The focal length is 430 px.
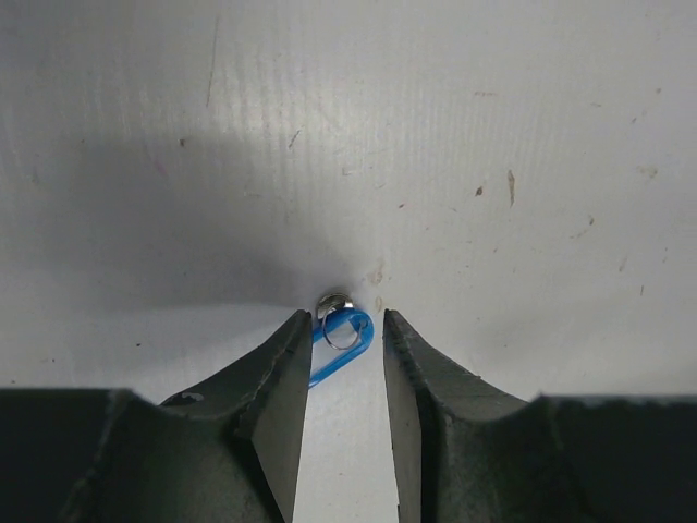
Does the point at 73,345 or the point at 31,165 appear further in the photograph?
the point at 73,345

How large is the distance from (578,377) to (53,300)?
0.259m

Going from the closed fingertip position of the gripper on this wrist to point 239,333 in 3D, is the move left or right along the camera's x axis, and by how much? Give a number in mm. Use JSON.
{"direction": "left", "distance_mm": 39}

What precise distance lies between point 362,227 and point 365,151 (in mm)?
27

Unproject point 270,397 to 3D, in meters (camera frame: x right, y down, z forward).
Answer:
(-0.014, 0.023, 0.075)

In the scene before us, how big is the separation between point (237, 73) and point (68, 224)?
0.064m

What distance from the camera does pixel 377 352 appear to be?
180 mm

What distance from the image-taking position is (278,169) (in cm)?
13.6

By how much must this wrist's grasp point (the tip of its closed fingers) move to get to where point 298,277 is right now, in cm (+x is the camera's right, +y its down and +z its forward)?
(-1.8, -1.4, 0.3)

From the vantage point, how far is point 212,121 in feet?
0.405

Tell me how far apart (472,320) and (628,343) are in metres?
0.131

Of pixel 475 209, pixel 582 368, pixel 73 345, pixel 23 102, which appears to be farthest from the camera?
pixel 582 368

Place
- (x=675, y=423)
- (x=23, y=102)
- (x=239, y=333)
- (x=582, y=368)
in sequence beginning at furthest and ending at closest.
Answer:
(x=582, y=368) → (x=239, y=333) → (x=23, y=102) → (x=675, y=423)

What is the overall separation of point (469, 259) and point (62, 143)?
148 mm

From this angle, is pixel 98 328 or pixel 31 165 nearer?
pixel 31 165

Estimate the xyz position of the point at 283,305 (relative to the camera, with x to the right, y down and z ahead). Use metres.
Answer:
(-0.024, 0.014, 0.154)

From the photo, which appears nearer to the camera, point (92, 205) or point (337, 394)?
point (92, 205)

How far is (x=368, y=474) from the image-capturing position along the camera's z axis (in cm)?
20.6

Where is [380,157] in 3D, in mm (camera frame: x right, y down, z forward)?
(11, -38, 149)

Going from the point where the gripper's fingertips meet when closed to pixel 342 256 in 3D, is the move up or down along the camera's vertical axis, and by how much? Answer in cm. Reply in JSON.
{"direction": "up", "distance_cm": 2.1}

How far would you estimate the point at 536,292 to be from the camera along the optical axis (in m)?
0.206

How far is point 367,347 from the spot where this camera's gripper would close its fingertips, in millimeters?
30

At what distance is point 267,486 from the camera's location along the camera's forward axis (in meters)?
0.071

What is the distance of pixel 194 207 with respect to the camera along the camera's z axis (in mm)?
130

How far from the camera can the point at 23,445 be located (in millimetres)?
31

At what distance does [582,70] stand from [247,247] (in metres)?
0.149

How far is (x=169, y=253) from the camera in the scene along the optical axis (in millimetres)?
132
